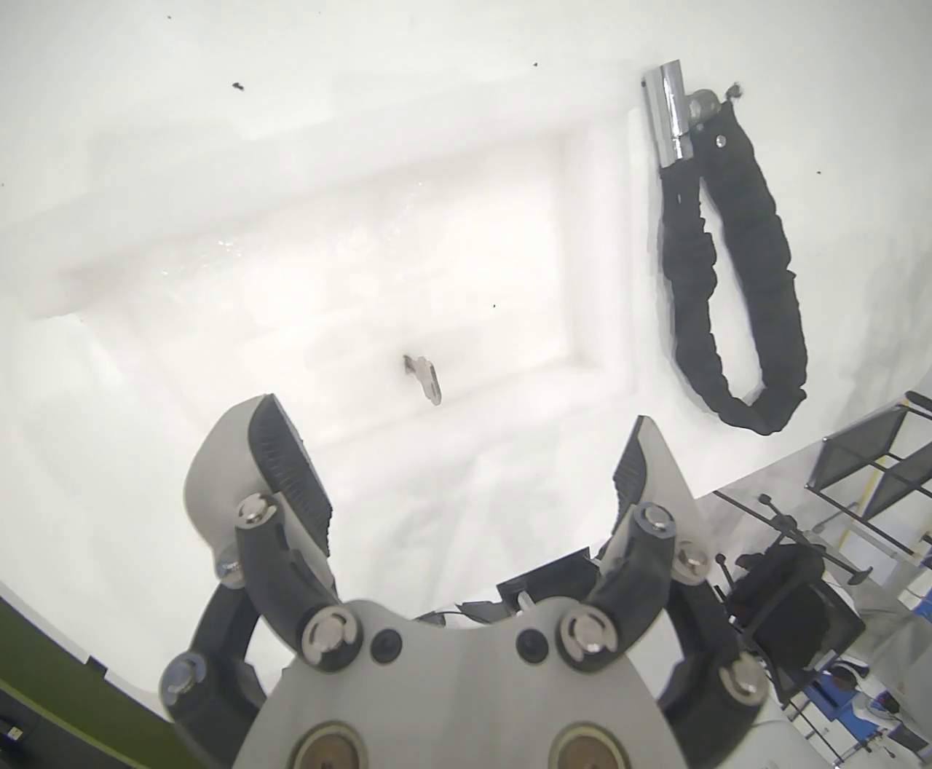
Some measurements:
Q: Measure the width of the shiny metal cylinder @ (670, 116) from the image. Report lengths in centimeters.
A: about 2.1 cm
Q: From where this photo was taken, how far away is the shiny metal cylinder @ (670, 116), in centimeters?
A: about 17.7 cm
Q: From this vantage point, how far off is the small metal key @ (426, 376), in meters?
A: about 0.194 m
